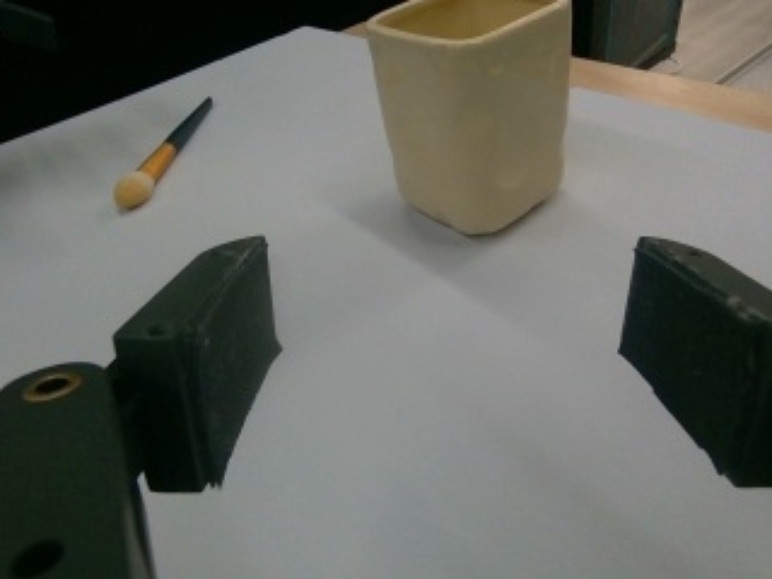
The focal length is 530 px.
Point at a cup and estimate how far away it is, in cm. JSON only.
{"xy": [469, 54], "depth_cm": 22.2}
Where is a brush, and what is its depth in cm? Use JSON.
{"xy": [136, 186], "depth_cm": 37.6}
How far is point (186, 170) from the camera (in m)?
0.417
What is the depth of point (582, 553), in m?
0.169
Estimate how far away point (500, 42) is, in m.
0.223
